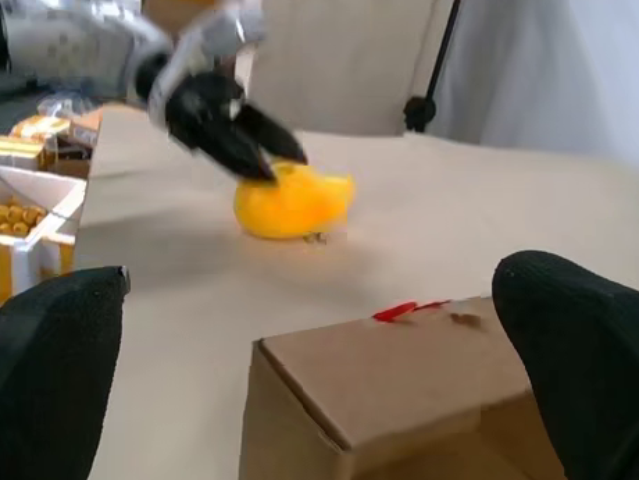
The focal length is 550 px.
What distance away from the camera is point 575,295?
7.9 cm

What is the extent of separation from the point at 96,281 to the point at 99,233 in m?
0.38

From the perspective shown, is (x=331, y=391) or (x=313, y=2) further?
(x=313, y=2)

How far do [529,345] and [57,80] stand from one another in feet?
1.32

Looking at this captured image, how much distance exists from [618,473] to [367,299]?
351 mm

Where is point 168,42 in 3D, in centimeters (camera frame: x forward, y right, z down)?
(42.6, -11.9, -15.5)

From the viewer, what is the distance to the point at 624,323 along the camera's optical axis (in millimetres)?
71

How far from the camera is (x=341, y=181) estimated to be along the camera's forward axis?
439 millimetres

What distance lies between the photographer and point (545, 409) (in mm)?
87

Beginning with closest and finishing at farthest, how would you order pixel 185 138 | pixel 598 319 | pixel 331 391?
pixel 598 319 → pixel 331 391 → pixel 185 138

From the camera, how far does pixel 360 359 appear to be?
185 millimetres

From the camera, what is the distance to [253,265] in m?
0.43

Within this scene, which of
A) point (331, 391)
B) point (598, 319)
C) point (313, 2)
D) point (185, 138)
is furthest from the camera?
point (313, 2)

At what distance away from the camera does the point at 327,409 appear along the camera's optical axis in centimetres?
16.0

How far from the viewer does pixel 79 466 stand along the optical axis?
0.07 m

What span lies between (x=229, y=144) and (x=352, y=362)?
24.7cm

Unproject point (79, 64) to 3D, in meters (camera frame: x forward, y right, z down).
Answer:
(0.393, -0.176, -0.129)

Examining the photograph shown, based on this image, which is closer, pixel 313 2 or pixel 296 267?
pixel 296 267

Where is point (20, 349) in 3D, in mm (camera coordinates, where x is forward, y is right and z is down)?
(63, -36, 13)

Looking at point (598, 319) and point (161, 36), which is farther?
point (161, 36)

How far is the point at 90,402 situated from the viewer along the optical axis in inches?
3.08

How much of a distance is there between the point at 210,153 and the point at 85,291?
12.89 inches

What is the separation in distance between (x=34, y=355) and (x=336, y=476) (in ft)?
0.36
